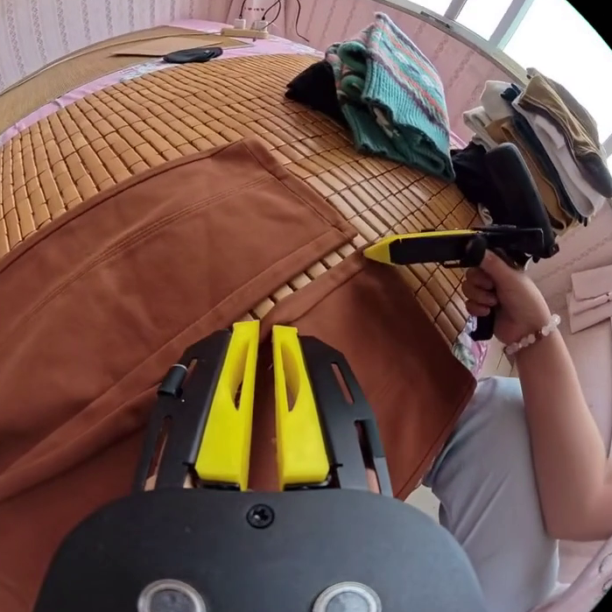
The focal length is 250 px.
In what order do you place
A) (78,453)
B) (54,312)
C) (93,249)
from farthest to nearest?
(93,249) > (54,312) > (78,453)

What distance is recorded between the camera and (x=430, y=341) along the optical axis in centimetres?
26.4

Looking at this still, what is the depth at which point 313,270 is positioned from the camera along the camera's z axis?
256mm

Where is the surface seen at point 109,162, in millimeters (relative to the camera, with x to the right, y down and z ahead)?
(-265, -210, 239)

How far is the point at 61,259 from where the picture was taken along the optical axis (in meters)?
0.177

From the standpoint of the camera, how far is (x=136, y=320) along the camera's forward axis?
18.2cm

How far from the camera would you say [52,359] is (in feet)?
0.463

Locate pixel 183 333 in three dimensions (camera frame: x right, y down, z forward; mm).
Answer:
(-104, 22, 192)

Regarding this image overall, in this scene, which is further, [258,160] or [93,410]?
[258,160]

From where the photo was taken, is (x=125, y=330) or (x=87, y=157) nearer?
(x=125, y=330)

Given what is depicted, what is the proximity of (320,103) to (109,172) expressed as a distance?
0.403 meters

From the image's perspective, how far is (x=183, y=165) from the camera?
26.7cm

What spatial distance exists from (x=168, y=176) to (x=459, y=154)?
594mm

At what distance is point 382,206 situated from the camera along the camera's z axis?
0.336 m

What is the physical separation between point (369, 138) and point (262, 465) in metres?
0.476

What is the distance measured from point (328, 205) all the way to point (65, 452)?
382 mm

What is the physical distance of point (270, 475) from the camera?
16.5cm

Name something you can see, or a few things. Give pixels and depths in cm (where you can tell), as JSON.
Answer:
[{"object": "brown long pants", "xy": [109, 314], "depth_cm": 17.6}, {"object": "folded teal knitted sweater", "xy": [390, 95]}, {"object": "bamboo mat", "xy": [136, 130], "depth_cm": 27.5}]
